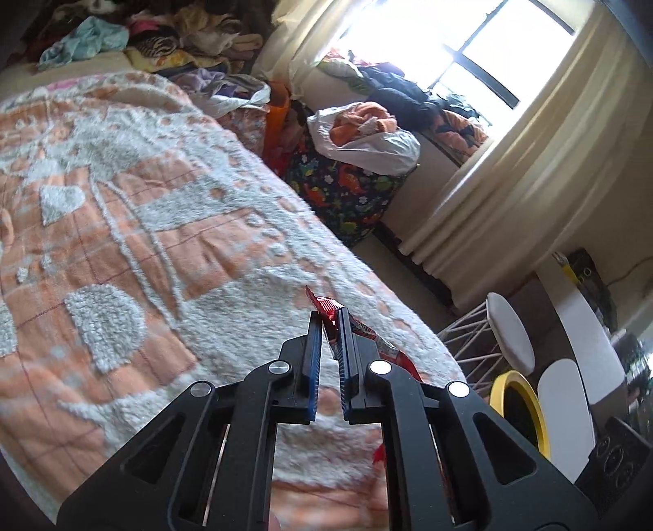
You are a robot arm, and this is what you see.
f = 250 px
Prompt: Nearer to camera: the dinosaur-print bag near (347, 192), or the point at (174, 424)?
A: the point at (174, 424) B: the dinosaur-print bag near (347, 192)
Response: A

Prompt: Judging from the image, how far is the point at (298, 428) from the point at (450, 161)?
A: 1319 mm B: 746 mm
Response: A

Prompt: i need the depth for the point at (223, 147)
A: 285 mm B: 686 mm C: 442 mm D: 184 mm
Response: A

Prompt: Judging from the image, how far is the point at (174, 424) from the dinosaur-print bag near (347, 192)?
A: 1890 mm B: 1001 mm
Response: B

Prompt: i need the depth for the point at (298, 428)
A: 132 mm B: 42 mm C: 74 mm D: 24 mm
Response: A

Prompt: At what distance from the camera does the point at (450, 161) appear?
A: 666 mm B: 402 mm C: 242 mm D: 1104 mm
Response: D

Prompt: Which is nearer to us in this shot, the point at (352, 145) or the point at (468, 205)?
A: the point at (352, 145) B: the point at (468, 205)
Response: A

